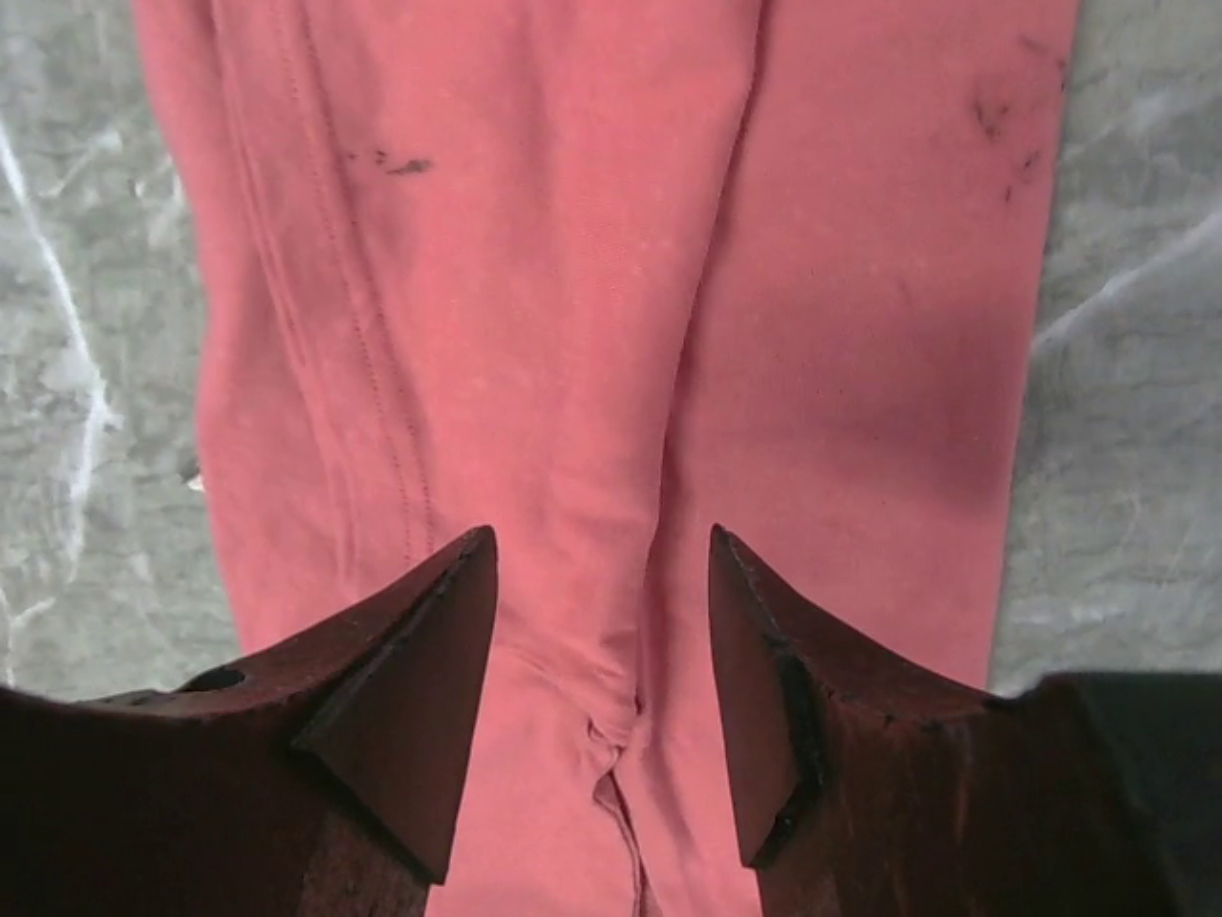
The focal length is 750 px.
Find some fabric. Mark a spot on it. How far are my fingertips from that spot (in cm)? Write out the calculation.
Where the fingertips would meet: at (599, 548), depth ≈ 14.9 cm
Fabric: at (600, 281), depth ≈ 18.6 cm
Ahead = object depth - fingertip depth = 18.6 - 14.9 = 3.7 cm
Right of the fingertips ≈ -0.1 cm
Down from the fingertips ≈ -6.1 cm
Total distance = √(ahead² + right² + down²) = √(3.7² + (-0.1)² + (-6.1)²) = 7.1 cm
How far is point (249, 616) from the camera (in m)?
0.25
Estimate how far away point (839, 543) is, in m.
0.20
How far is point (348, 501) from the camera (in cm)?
22.9
